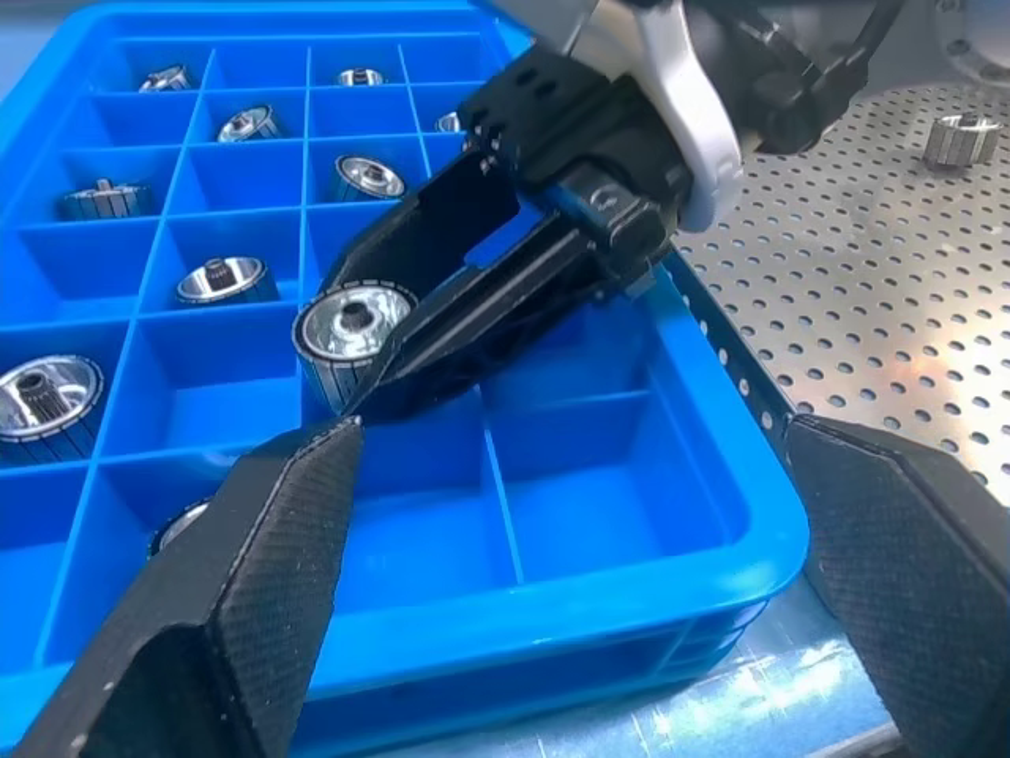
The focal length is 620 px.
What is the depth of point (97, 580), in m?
0.15
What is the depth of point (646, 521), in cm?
18.9
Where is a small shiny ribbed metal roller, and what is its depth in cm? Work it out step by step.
Pixel: (963, 141)
Opposite edges: (962, 114), (962, 166)
Size in the image = 166 - 114 = 52 px
Real size ≈ 3.4 cm
Depth = focal length * real size / size in the image = 620 * 3.4 / 52 = 40.5 cm
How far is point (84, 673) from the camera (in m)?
0.06
